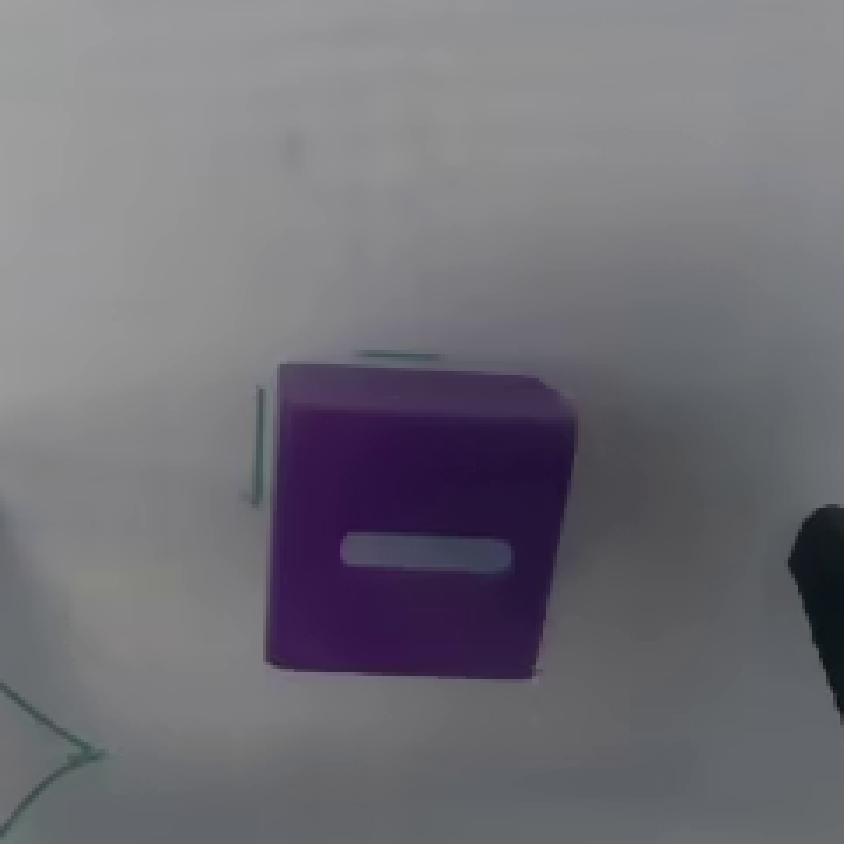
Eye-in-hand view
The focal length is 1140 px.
Width-wise, the matte purple cube located at [422, 450] comes in at 29mm.
